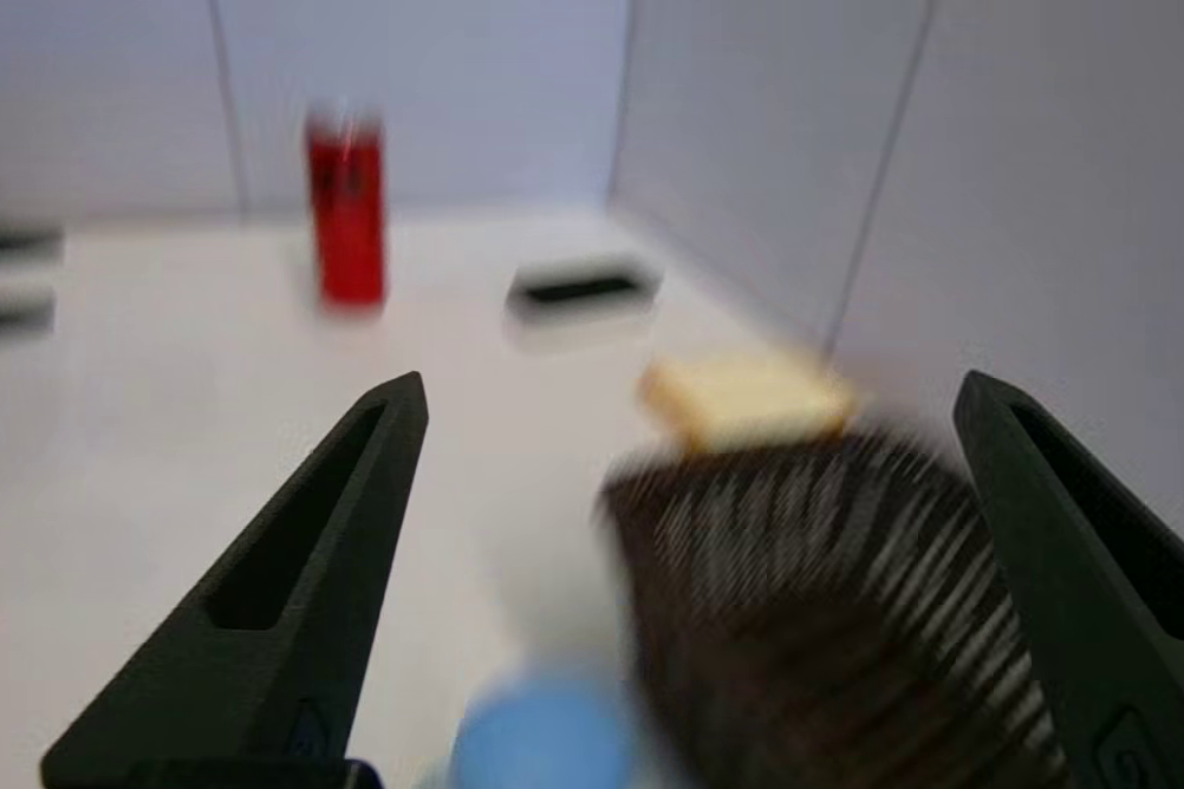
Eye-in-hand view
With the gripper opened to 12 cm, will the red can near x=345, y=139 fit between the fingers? yep
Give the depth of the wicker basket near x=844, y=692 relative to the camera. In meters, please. 0.365 m
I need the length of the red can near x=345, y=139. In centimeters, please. 15.3 cm
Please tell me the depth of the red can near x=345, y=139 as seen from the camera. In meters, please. 0.585 m
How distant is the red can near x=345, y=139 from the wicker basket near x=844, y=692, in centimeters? 52.1 cm
